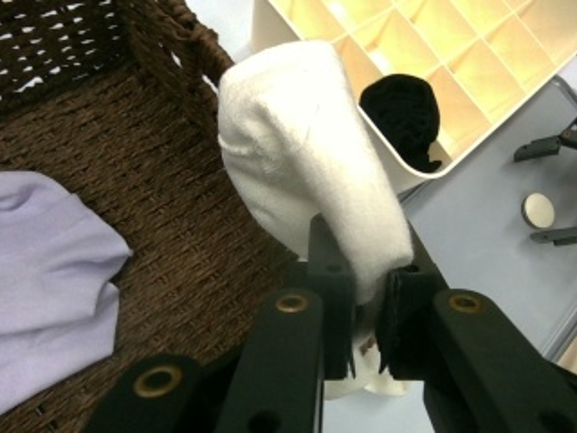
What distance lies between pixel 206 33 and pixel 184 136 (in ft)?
0.382

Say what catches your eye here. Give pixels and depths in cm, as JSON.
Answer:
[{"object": "lilac cloth", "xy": [8, 278], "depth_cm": 24.0}, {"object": "white sock", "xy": [307, 143], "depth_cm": 8.4}]

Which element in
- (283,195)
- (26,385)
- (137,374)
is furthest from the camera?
(26,385)

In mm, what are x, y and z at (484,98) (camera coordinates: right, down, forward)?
(192, -116, 366)

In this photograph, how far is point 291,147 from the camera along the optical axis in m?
0.086

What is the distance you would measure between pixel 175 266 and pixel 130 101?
12.7 cm

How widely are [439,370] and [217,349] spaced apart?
21.8cm

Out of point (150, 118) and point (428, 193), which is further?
point (428, 193)

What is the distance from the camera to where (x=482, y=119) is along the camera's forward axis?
317 mm

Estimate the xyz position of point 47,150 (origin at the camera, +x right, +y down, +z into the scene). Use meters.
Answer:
(-0.164, -0.045, 0.278)

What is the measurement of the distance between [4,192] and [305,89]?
24.3 cm

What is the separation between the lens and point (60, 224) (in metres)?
0.255

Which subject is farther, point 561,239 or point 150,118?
point 561,239

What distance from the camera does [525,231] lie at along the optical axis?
0.356m

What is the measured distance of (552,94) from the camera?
0.408 metres

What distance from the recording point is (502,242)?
34.7 cm

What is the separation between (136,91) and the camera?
30.1 cm

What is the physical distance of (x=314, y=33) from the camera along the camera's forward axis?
13.21 inches
